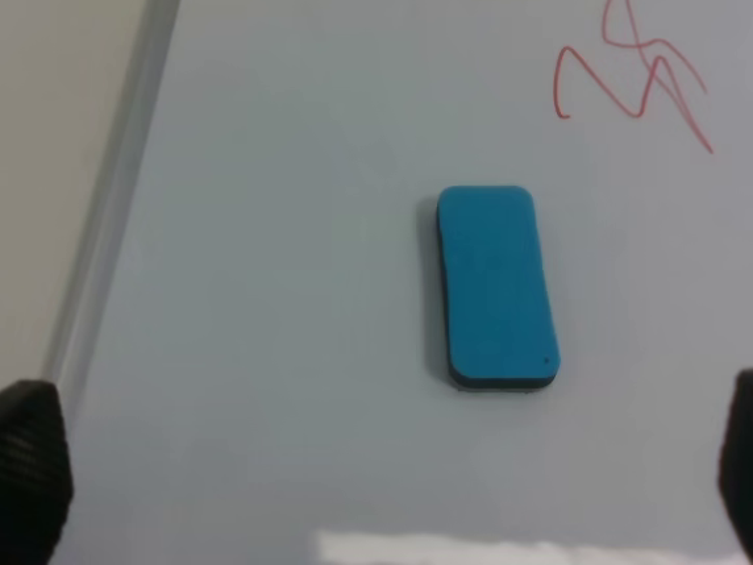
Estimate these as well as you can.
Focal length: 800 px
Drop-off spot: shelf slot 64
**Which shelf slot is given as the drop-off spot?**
The drop-off spot is shelf slot 64.

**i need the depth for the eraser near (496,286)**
It's about 15.4 inches away.

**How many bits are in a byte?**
Eight bits

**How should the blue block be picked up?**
Grip it gently across its two long sides, keeping the fingers from scraping the surface beneath it.

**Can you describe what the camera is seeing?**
A blue block with a dark base rests on a smooth, pale surface that looks like a whiteboard. There is a thin red scribble near the upper right, and a grey edge runs down the left side with a beige area beyond it. Two dark gripper fingers show at the sides of the view.

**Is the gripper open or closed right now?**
The gripper is open, with its two dark fingers far apart at the left and right edges.

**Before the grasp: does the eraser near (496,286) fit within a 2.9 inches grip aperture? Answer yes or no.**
Yes.

